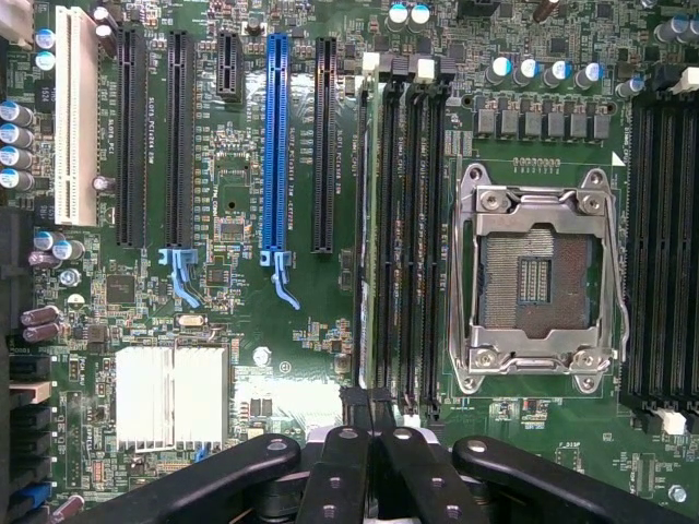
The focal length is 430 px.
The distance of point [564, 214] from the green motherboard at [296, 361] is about 13.4 centimetres.
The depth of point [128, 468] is 18.9 centimetres.
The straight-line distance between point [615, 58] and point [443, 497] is 20.8 centimetres.
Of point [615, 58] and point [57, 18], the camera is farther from point [615, 58].
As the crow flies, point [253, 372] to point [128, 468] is 7.1 centimetres.
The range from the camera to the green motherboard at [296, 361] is 19.1 centimetres.
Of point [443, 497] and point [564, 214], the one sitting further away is point [564, 214].
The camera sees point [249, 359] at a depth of 19.0 centimetres.
